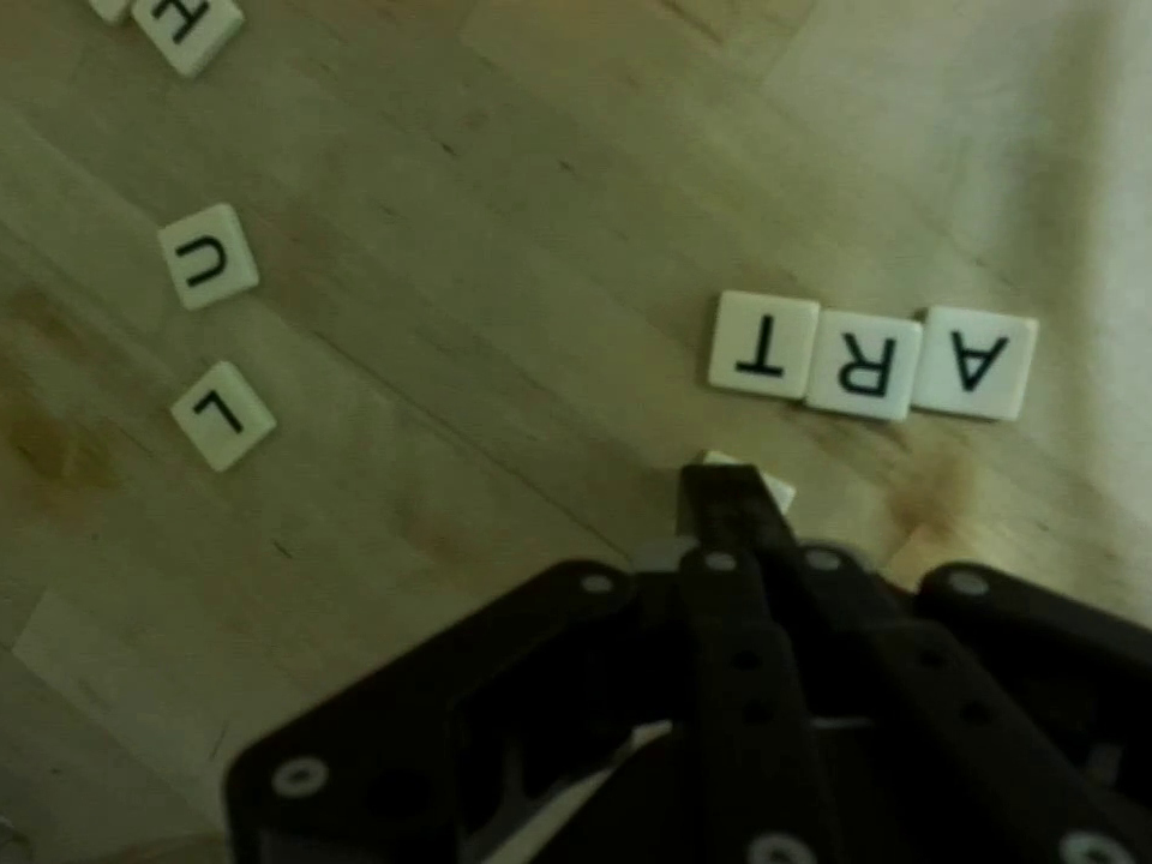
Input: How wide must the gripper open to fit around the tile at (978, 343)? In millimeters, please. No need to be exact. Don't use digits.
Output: Nineteen millimetres
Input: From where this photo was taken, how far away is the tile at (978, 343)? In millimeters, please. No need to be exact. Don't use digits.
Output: One hundred sixty millimetres
